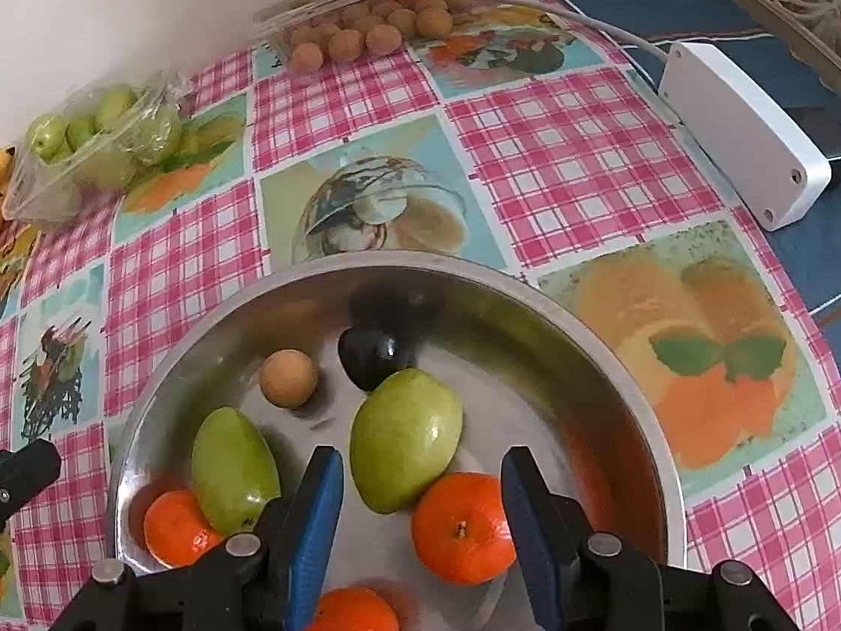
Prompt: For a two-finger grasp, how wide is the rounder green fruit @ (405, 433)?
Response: around 5.0 centimetres

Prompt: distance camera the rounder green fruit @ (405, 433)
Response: around 15.5 centimetres

